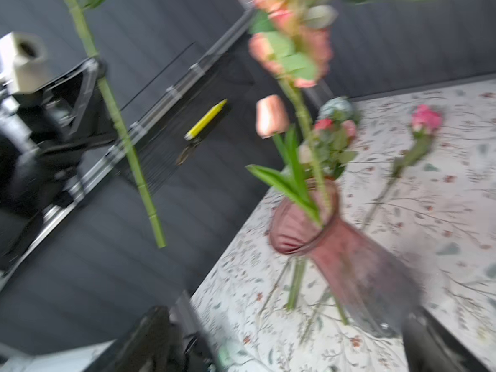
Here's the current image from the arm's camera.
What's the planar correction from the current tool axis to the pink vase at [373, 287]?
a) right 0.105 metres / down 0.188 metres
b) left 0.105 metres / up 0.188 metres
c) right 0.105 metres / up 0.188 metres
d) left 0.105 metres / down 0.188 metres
a
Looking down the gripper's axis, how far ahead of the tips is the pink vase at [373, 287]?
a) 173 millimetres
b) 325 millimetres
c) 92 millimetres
a
